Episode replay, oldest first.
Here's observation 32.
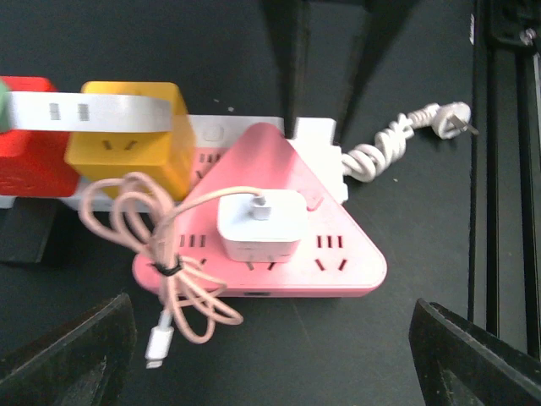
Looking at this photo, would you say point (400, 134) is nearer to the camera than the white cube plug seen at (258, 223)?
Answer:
no
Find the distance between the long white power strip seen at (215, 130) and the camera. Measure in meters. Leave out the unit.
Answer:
0.266
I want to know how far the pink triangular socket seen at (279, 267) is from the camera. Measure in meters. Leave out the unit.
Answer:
0.194
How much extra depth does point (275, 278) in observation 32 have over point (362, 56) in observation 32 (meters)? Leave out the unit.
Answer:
0.056
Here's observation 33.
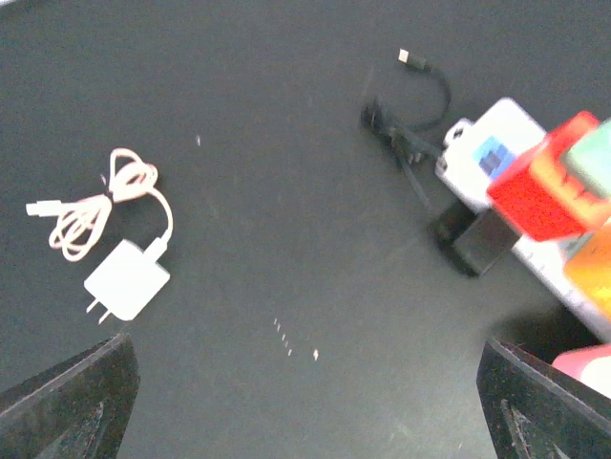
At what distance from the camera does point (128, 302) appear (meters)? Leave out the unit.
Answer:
0.274
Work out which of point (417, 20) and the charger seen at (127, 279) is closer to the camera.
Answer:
charger seen at (127, 279)
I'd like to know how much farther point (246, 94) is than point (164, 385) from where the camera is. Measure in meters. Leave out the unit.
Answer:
0.050
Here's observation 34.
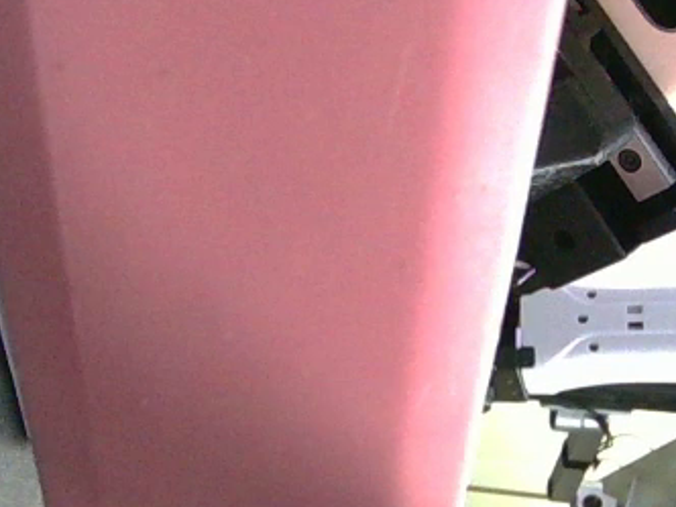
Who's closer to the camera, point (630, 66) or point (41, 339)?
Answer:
point (41, 339)
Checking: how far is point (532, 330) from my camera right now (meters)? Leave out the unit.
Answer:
0.538
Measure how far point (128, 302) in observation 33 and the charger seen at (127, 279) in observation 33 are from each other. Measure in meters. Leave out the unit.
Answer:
0.017
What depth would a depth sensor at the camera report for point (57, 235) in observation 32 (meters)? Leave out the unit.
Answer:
0.246
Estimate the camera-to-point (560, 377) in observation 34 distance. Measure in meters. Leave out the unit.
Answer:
0.536
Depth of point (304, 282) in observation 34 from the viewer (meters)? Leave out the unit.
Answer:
0.053
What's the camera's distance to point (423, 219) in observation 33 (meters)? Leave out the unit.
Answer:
0.323
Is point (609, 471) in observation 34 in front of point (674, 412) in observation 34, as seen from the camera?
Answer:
no
